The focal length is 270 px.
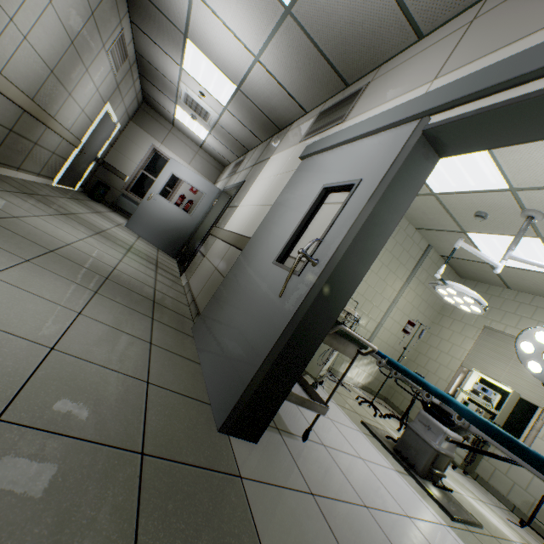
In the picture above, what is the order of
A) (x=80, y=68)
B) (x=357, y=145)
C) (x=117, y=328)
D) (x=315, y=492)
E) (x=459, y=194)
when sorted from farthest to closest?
(x=80, y=68)
(x=459, y=194)
(x=357, y=145)
(x=117, y=328)
(x=315, y=492)

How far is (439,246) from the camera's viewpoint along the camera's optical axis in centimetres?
541

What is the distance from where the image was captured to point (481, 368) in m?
5.00

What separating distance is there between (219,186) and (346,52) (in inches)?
218

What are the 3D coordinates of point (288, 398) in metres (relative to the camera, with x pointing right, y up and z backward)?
(0.11, -0.86, -1.86)

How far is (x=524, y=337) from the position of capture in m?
2.92

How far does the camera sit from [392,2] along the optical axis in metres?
2.20

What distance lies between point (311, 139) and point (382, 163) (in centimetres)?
191

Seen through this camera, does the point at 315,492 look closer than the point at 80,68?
Yes

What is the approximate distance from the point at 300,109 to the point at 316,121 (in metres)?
0.84

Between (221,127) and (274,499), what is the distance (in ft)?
23.0

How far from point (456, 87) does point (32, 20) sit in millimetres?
4214

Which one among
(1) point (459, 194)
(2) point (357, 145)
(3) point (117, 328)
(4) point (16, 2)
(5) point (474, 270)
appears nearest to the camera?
(3) point (117, 328)

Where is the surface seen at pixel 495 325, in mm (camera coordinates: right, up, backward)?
(4297, -1019, -5219)

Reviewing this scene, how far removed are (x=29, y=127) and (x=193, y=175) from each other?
3.12 m

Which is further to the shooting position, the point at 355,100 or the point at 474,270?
the point at 474,270

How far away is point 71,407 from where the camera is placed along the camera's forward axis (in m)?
1.10

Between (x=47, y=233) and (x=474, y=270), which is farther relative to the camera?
(x=474, y=270)

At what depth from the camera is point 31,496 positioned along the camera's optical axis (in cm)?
76

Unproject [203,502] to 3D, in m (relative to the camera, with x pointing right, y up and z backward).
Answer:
(-0.27, -0.91, -1.07)

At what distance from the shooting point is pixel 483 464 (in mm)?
4359

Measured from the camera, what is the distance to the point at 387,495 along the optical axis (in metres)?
2.06

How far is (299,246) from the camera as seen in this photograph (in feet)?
6.86
